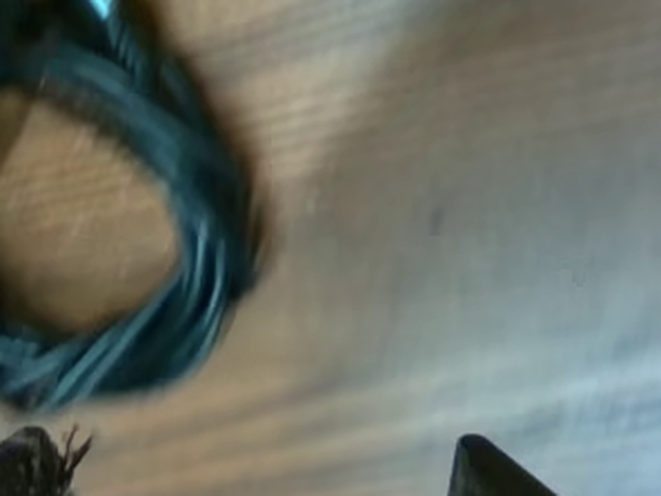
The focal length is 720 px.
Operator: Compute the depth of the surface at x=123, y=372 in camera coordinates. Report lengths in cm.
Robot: About 20.3 centimetres from the camera.
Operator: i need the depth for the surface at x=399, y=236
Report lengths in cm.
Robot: The depth is 17.5 centimetres.
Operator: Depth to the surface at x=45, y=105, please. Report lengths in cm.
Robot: 18.7 centimetres.
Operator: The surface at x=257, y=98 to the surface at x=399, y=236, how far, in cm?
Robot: approx 4.7 centimetres
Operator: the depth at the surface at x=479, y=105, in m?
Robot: About 0.159 metres from the camera.
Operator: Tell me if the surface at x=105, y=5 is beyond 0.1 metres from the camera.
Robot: yes
